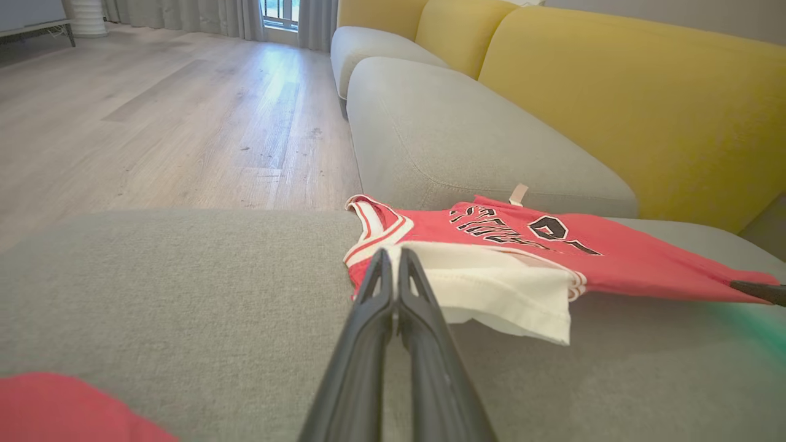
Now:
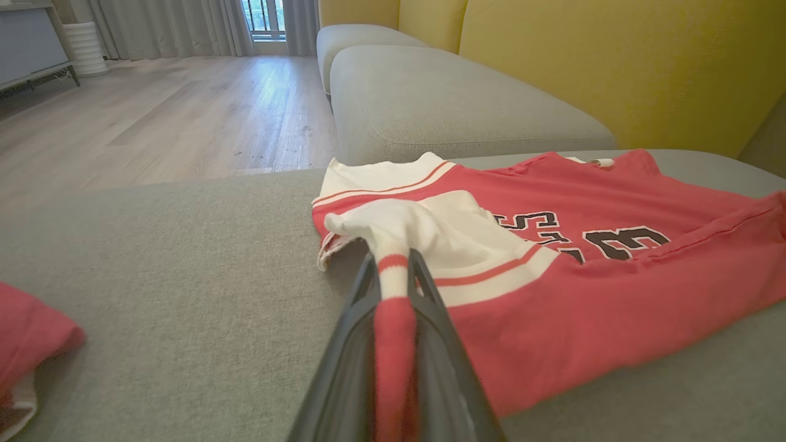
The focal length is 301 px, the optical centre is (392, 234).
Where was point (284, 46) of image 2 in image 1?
[294, 37]
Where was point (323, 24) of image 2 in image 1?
[340, 23]
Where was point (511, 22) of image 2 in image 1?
[540, 62]
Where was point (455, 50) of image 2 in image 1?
[476, 76]
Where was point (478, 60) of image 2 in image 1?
[499, 91]
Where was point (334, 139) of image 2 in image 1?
[346, 146]
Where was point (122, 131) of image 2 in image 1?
[120, 105]
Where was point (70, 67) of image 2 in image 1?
[67, 25]
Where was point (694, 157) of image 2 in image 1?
[719, 239]
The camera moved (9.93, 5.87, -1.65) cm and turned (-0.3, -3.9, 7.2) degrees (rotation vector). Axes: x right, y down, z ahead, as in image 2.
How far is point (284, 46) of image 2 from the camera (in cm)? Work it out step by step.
In image 1: (294, 37)
Lens distortion: small
Without the rotation = (294, 37) rotated by (0.3, 3.9, -7.2) degrees = (293, 51)
Parallax in x = 293 − 284 = 9 px, too small to triangulate
Depth by eye ≈ 301.0 cm
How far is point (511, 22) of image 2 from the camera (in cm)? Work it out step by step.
In image 1: (540, 62)
Lens distortion: small
Without the rotation = (540, 62) rotated by (0.3, 3.9, -7.2) degrees = (543, 35)
Parallax in x = 543 − 511 = 32 px
Pixels from centre = 543 − 392 = 151 px
Depth = (focal length × move right − pixels from centre × move ahead) / parallax = (301 × 9.93 − 151 × (-1.65)) / 32 = (2988.93 − (-249.15)) / 32 = 3238.08 / 32 = 101.2 cm
